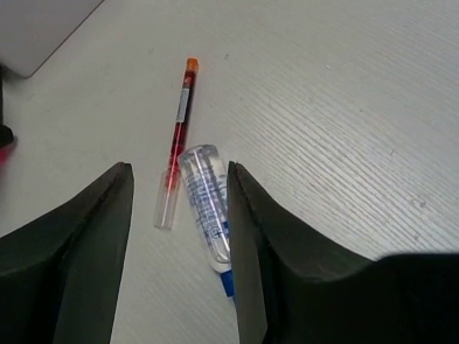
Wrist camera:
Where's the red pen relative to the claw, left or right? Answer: left
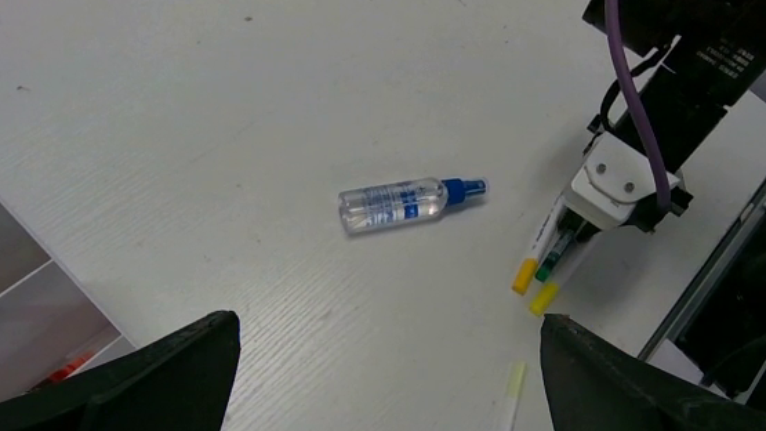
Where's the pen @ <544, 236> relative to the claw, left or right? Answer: right
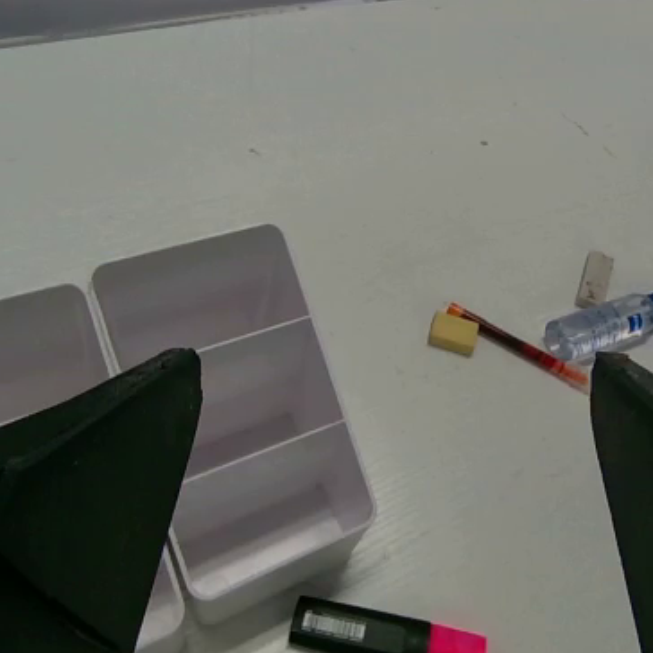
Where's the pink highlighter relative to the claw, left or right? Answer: right
